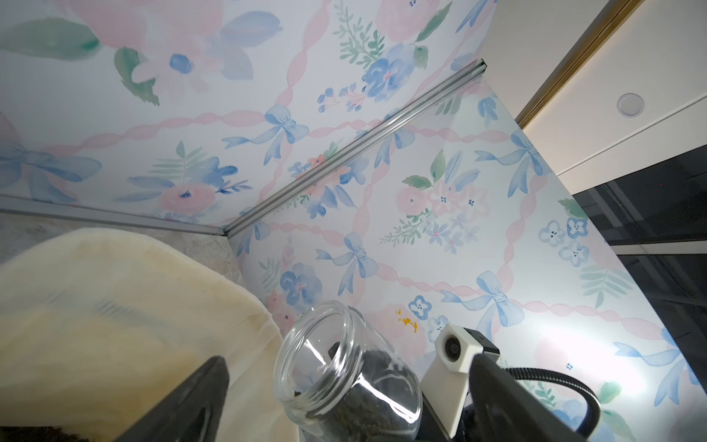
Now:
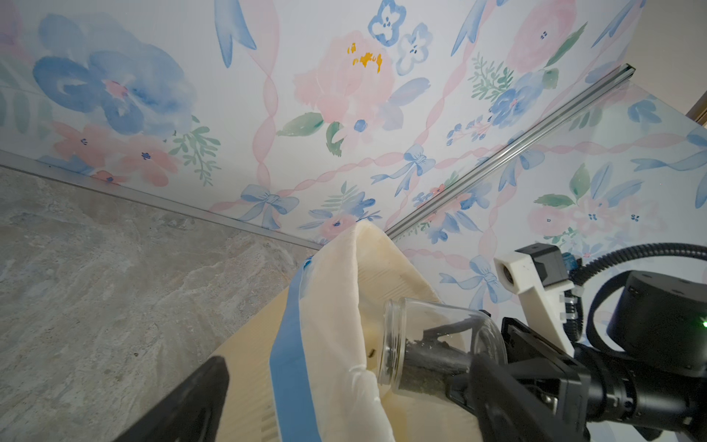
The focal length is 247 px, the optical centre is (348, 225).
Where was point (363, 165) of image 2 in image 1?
[205, 123]
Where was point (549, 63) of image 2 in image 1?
[419, 38]
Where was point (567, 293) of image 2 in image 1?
moved
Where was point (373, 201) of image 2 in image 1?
[235, 169]
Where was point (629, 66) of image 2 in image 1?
[482, 62]
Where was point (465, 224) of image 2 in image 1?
[342, 199]
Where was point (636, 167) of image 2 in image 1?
[477, 157]
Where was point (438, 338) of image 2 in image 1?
moved
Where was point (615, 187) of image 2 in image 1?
[462, 174]
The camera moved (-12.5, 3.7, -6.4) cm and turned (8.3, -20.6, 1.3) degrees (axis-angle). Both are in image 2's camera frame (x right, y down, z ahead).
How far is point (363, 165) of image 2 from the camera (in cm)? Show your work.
Match in image 1: (205, 123)
Lens distortion: small
With the camera's turn undone = (205, 123) rotated by (-8.3, 20.6, -1.3) degrees = (309, 174)
Disparity in x = 309 − 363 = -54 px
Pixels from centre = 309 − 348 = -39 px
Depth = (focal length × move right − pixels from centre × move ahead) / disparity = (247 × (-12.5) − (-39) × (-6.4)) / (-54) = (-3087.5 − 249.6) / (-54) = -3337.1 / (-54) = 61.8 cm
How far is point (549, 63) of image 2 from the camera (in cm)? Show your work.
Match in image 1: (419, 38)
Lens distortion: small, but non-square pixels can throw off triangulation
Depth ≈ 57.4 cm
